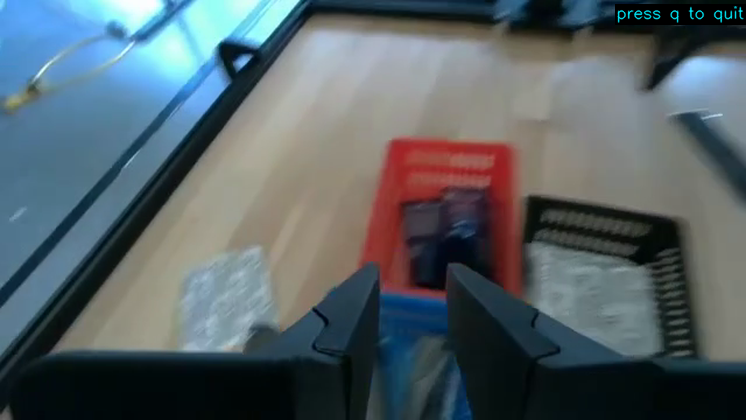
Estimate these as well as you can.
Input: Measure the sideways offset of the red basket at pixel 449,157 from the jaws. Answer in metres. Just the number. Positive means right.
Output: 0.057
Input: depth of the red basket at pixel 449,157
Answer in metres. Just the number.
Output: 0.352
